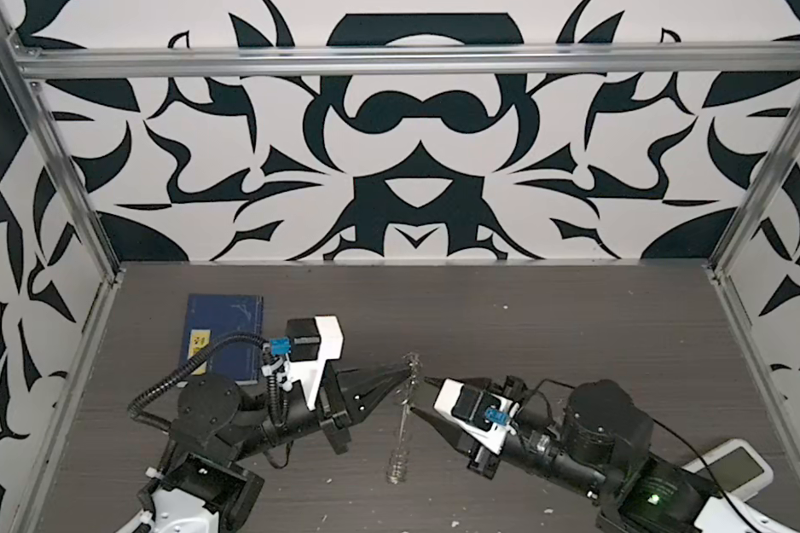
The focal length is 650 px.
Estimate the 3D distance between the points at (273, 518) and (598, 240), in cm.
78.5
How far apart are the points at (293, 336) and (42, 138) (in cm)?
72.1
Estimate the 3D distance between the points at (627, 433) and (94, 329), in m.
1.006
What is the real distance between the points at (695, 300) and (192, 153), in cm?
95.4
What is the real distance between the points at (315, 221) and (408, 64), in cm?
35.7
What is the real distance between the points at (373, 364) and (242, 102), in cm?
57.6
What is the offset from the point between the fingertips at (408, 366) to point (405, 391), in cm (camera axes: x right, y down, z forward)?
-0.3, 2.6, 0.3
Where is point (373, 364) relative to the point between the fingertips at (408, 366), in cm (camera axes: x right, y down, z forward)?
-3.5, -0.2, -1.4
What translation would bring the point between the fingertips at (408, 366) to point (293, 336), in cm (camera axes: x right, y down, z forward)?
-10.3, -3.2, -9.8
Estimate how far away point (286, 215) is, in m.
1.187
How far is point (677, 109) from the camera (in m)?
1.035
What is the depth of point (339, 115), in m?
1.041
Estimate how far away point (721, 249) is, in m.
1.237
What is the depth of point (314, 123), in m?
1.050
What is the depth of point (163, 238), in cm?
122.2
